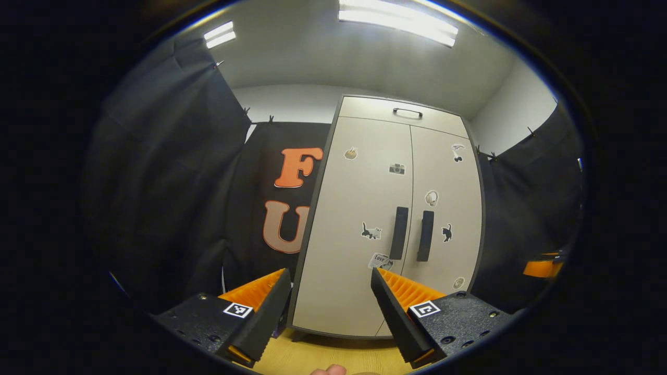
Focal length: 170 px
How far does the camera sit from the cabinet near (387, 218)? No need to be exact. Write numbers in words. thirty-nine centimetres
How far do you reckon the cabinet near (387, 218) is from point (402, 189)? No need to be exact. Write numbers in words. ten centimetres
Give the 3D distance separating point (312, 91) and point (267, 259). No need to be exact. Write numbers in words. one hundred ninety-six centimetres
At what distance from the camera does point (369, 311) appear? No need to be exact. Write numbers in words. thirty-one centimetres
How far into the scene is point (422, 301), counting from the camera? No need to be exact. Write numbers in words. seven centimetres
